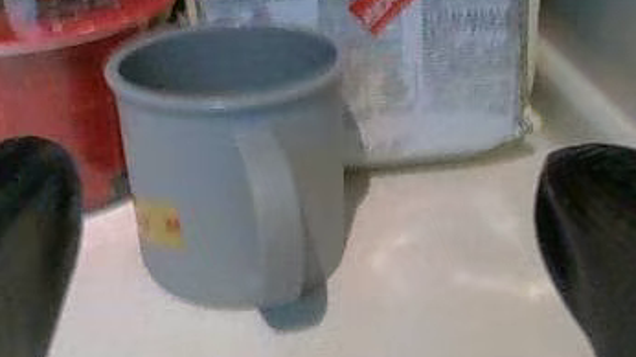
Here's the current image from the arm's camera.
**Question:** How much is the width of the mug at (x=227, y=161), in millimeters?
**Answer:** 75 mm

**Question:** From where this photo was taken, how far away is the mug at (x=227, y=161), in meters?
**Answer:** 0.228 m

